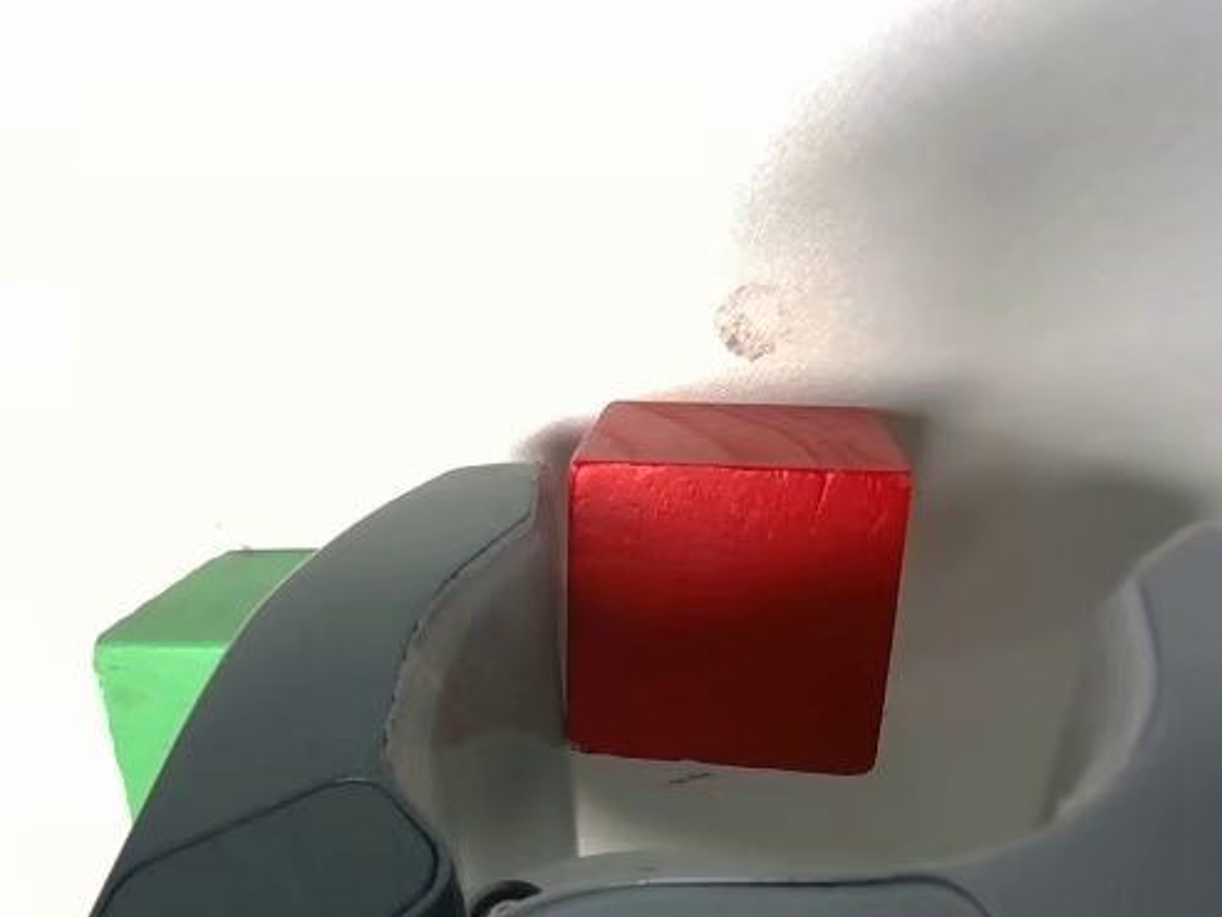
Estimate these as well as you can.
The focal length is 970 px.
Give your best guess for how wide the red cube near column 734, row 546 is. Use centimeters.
3.9 cm
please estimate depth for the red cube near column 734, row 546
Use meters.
0.116 m
